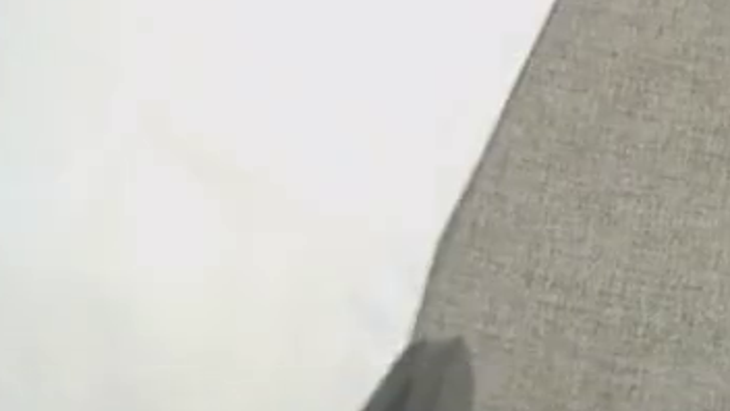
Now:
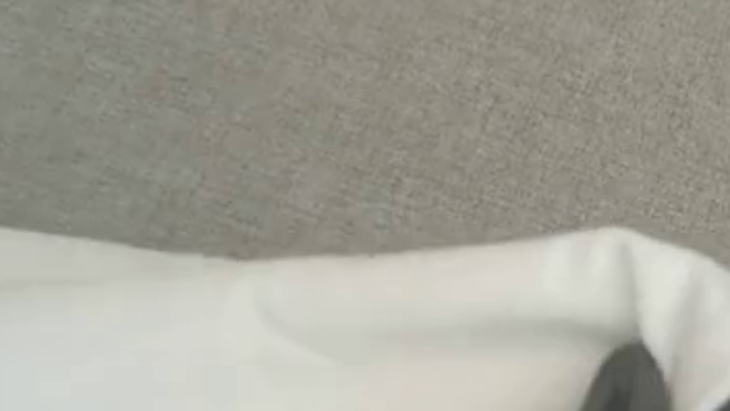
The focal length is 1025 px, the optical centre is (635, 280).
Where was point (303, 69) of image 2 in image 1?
out of view
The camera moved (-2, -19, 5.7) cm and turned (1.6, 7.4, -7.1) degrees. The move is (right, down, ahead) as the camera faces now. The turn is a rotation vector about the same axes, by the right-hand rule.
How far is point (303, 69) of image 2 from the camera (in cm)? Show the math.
Same point in image 1: out of view, so can't triangulate
Estimated depth ~ 20.2 cm
